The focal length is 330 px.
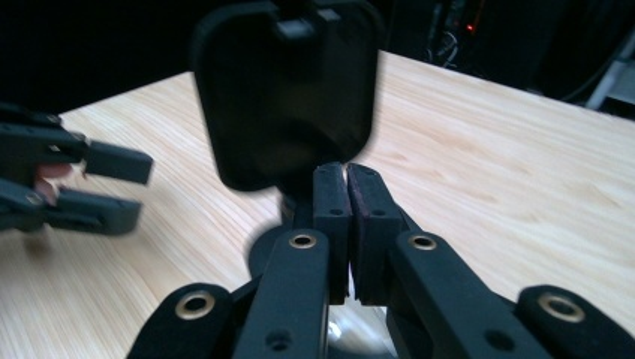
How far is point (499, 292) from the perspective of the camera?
205 mm

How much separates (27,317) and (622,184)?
45.7 centimetres

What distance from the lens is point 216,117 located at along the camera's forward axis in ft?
0.371

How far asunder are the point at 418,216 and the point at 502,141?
0.154 metres

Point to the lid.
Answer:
(288, 90)

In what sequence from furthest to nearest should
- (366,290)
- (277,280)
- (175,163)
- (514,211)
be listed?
(175,163) → (514,211) → (366,290) → (277,280)

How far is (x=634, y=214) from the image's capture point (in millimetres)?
257

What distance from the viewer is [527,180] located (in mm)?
289

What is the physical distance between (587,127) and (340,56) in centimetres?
38.2

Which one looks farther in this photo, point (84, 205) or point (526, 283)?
point (526, 283)

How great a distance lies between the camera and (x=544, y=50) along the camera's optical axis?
124.1 centimetres

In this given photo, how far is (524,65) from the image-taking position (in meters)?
1.311

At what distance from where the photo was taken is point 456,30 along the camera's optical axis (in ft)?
5.306

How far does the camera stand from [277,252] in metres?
0.069

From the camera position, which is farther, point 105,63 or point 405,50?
point 405,50

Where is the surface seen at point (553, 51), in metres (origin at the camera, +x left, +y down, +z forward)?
(-0.949, -0.513, 1.296)

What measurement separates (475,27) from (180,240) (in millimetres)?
1724

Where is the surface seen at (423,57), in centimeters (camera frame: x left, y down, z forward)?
(-50.5, -58.0, 154.5)
